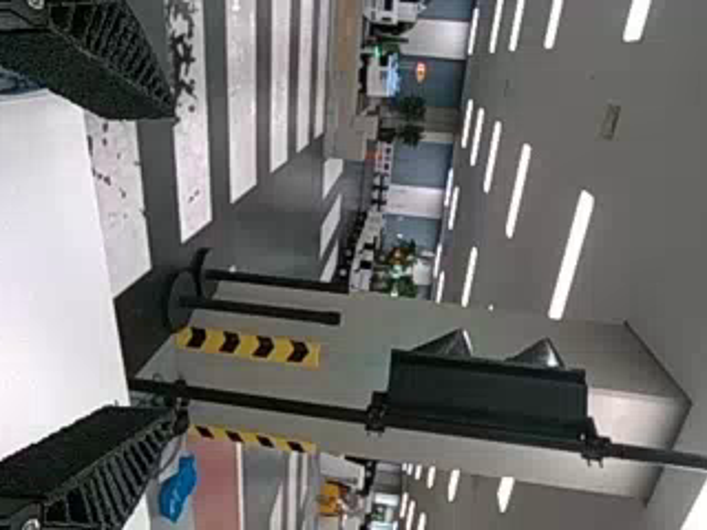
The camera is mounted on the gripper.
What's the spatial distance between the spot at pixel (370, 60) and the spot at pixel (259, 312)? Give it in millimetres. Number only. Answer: 7144
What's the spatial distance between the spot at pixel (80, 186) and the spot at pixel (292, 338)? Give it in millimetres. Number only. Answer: 2153
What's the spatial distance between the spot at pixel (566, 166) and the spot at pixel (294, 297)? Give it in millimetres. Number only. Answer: 3055
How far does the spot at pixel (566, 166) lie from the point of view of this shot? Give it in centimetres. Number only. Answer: 461.2
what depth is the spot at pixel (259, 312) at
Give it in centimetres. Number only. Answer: 249.1
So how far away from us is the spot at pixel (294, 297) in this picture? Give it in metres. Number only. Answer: 3.228
